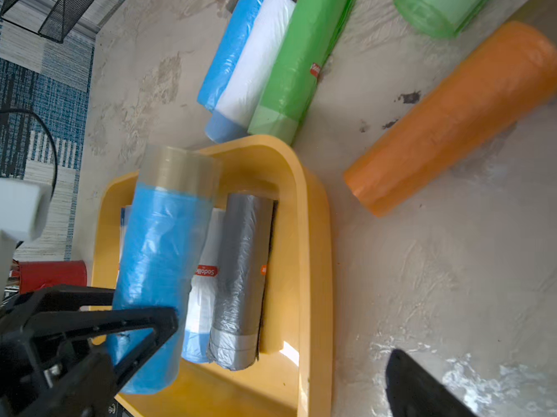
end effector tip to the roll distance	4in.
